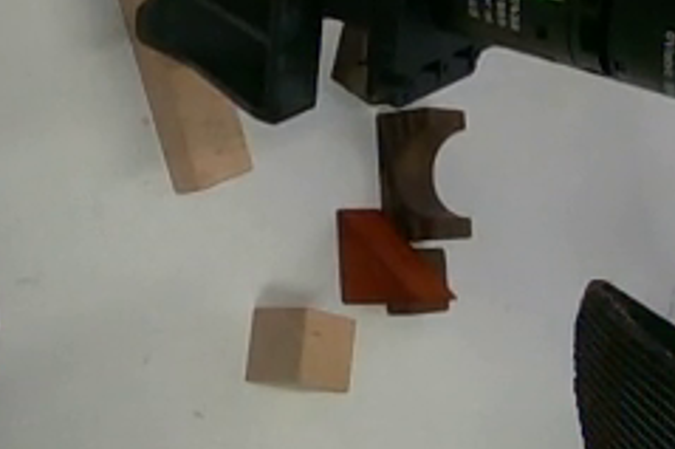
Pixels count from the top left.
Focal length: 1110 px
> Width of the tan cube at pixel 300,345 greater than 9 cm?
no
